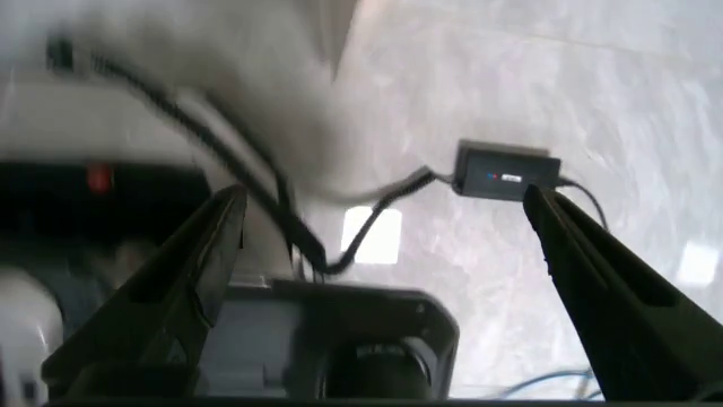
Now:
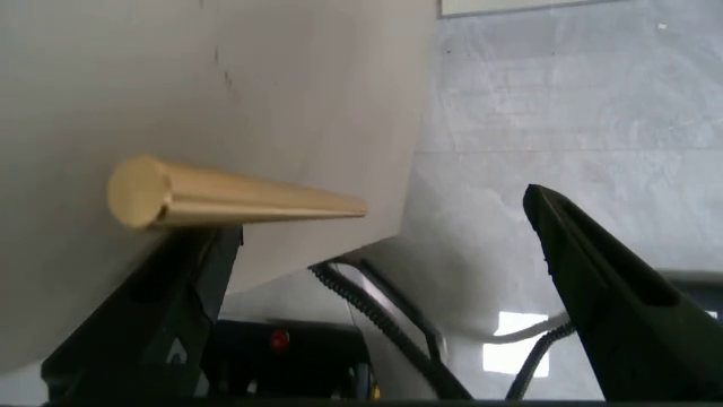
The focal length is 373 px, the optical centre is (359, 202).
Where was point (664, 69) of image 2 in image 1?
out of view
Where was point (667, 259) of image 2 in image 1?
[497, 132]
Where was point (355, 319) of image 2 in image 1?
[196, 158]
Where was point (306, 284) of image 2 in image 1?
[135, 114]
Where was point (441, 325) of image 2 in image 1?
[297, 182]
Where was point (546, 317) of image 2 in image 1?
[395, 180]
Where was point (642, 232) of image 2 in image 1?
[482, 108]
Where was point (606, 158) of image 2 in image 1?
[466, 34]
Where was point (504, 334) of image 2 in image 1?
[356, 196]
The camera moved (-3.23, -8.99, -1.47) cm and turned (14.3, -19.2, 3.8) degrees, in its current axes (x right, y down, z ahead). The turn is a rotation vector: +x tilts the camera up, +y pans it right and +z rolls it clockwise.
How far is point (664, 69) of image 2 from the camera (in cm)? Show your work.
Same point in image 1: out of view, so can't triangulate
Depth by eye: about 68.1 cm
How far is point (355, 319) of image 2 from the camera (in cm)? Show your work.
Same point in image 1: (196, 158)
Lens distortion: small
Without the rotation = (196, 158) rotated by (-14.3, 19.2, -3.8) degrees = (331, 258)
Disparity in y = 258 - 319 = -61 px
Pixels from centre = 258 - 202 = 56 px
Depth = (focal length * move down - pixels from centre * move ahead) / disparity = (373 * (-8.99) - 56 * (-1.47)) / (-61) = (-3353.27 - (-82.32)) / (-61) = -3270.95 / (-61) = 53.6 cm
